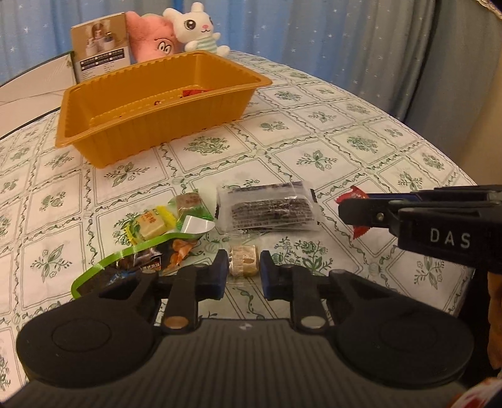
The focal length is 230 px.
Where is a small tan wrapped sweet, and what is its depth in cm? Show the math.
Position in the image: (244, 265)
Edges: (243, 244), (244, 277)
Apparent span = √((244 − 243)² + (277 − 244)²) = 33 px
Physical span ≈ 2.3 cm
Depth = focal length × physical span ÷ apparent span = 230 × 2.3 ÷ 33 = 16.0 cm
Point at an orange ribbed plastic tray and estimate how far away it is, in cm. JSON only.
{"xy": [150, 125], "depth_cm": 23.8}
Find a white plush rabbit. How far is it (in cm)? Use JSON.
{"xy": [197, 26], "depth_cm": 44.5}
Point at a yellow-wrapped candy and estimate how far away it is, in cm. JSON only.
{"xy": [154, 224], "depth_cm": 17.1}
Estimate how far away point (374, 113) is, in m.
0.38
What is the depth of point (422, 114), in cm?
95.1
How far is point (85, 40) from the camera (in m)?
0.34
